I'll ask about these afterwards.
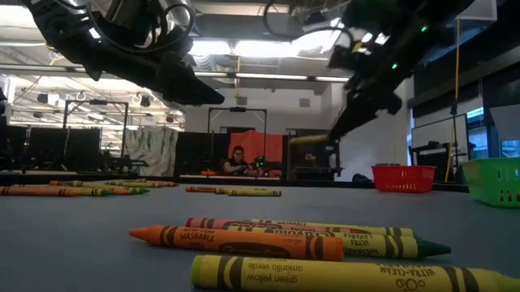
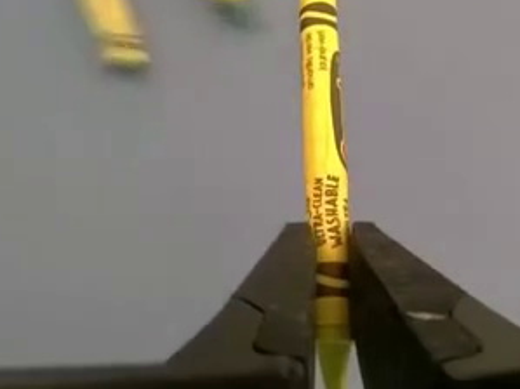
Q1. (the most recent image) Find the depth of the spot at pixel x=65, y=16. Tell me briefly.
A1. The camera is 207 mm from the spot at pixel x=65, y=16.

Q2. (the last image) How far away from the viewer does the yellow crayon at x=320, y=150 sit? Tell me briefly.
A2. Close to 108 mm.

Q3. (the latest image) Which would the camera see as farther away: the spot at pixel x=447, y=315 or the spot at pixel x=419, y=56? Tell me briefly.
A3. The farther one is the spot at pixel x=419, y=56.

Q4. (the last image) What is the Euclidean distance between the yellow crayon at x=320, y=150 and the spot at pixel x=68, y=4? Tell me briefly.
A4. My estimate is 144 mm.

